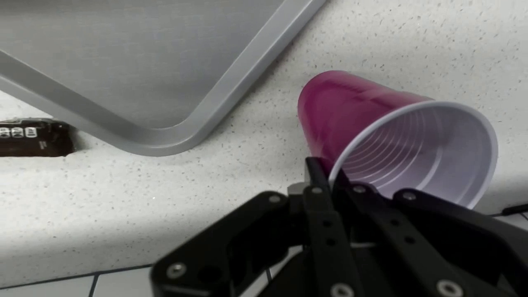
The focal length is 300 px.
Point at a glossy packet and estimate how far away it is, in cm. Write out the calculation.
Position in the image: (35, 144)
Endpoints: (37, 118), (37, 156)
Size in pixels = 156 - 118 = 38 px
Real size ~ 3.2 cm
Distance = focal length * real size / size in pixels = 300 * 3.2 / 38 = 25.3 cm
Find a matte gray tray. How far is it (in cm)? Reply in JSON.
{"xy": [140, 74], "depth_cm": 24.4}
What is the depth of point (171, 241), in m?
0.36
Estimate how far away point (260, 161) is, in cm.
32.1
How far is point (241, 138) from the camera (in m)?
0.30
